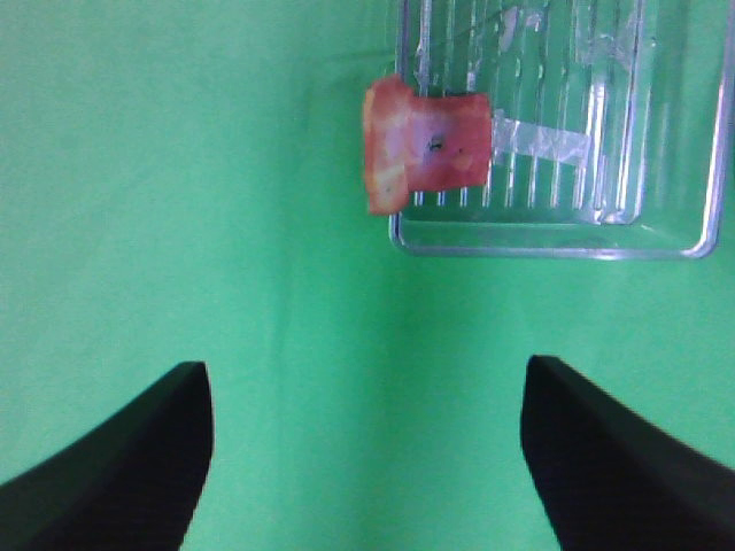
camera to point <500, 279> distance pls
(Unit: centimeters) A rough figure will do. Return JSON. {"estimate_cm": 28}
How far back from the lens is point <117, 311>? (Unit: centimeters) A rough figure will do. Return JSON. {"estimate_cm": 28}
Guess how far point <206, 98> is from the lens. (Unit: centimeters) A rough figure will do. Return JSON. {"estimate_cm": 26}
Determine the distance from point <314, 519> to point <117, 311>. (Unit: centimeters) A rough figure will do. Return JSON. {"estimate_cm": 15}
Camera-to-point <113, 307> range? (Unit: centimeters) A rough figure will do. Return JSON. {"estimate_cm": 28}
